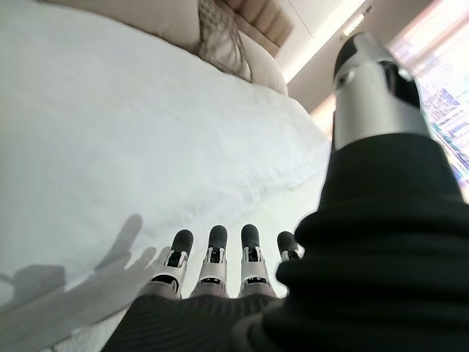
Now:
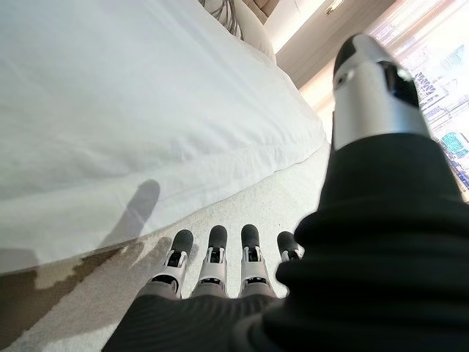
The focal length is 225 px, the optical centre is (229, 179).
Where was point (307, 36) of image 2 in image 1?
[322, 60]
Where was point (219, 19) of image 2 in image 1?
[228, 62]
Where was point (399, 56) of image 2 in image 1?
[419, 72]
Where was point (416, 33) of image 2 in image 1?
[436, 50]
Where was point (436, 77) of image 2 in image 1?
[460, 92]
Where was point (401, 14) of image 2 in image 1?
[418, 32]
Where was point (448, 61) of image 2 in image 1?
out of view
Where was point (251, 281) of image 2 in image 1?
on the gripper
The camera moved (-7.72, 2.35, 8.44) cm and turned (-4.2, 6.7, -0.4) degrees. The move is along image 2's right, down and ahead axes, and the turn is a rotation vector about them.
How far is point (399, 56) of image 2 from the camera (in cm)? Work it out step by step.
In image 1: (419, 72)
Lens distortion: small
Without the rotation = (419, 72) rotated by (4.2, -6.7, 0.4) degrees = (384, 63)
Disparity in x = 384 - 399 = -15 px
Pixels from centre = 384 - 229 = 155 px
Depth = (focal length * move right - pixels from centre * move ahead) / disparity = (225 * (-7.72) - 155 * 8.44) / (-15) = (-1737 - 1308.2) / (-15) = -3045.2 / (-15) = 203.0 cm
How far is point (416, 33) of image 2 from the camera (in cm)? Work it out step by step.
In image 1: (436, 50)
Lens distortion: small
Without the rotation = (436, 50) rotated by (4.2, -6.7, 0.4) degrees = (400, 42)
Disparity in x = 400 - 416 = -16 px
Pixels from centre = 400 - 229 = 171 px
Depth = (focal length * move right - pixels from centre * move ahead) / disparity = (225 * (-7.72) - 171 * 8.44) / (-16) = (-1737 - 1443.24) / (-16) = -3180.24 / (-16) = 198.8 cm
